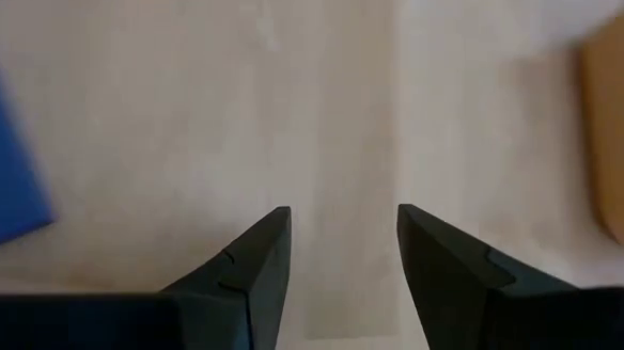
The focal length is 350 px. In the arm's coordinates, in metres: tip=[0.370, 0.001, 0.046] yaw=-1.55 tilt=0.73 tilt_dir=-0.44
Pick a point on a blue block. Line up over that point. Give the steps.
Blue block: at (6, 207)
Spot straight below the gripper: (287, 231)
Error right in the picture ≈ -0.100 m
Error up in the picture ≈ 0.003 m
Picture right, in the arm's axes = (cos(yaw), sin(yaw)) = (cos(-1.55), sin(-1.55)) = (0.021, -1.000)
Picture up, in the arm's axes = (-sin(yaw), cos(yaw)) = (1.000, 0.021)
Move = error right × picture right + error up × picture up = -0.100 × (0.021, -1.000) + 0.003 × (1.000, 0.021) = (0.001, 0.100) m
New position = tip + move = (0.370, 0.001) + (0.001, 0.100) = (0.371, 0.101) m
Length of the move = √(0.001² + 0.100²) = 0.100 m
Lined up to begin with (within 0.02 m)? 0.100 ≥ 0.02, so no
